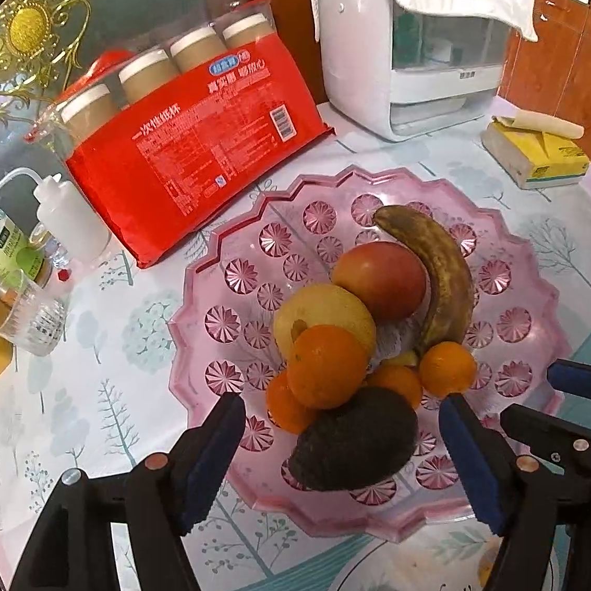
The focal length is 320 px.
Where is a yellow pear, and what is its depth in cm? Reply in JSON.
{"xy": [324, 316], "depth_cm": 20.0}
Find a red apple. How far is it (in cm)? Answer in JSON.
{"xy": [378, 280], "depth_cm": 21.8}
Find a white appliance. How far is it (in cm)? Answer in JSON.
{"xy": [393, 65], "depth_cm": 26.5}
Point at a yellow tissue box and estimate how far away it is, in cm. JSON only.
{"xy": [539, 157], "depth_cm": 30.1}
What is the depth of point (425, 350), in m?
0.231
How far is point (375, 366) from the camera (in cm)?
24.8
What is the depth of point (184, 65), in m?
0.224
